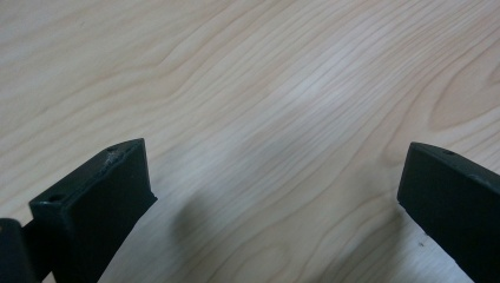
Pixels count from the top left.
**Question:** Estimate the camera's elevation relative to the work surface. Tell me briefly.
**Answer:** The camera is 10.6 centimetres above the work surface.

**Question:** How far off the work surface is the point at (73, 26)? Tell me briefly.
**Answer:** The point at (73, 26) is 0.0 centimetres above the work surface.

